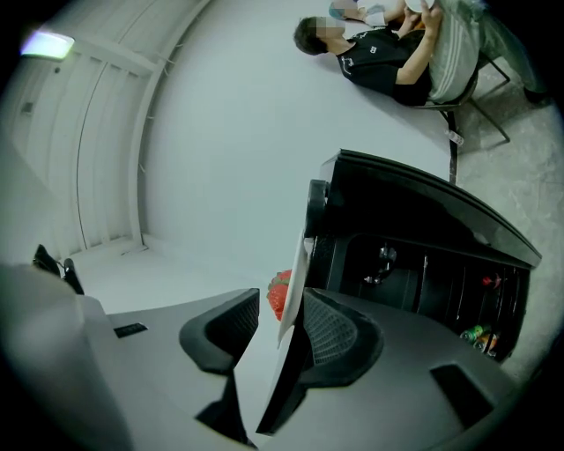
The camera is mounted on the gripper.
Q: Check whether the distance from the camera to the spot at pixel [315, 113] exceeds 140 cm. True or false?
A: False
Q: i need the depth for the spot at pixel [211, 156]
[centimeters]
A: It's roughly 78.9 cm from the lens.
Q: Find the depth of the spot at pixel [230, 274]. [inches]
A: Maybe 37.2 in.
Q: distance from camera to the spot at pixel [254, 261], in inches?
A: Approximately 34.5 in.
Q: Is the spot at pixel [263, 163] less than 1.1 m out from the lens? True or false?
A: True
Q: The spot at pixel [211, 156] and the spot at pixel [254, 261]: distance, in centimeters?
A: Around 77.8 cm, point to point.
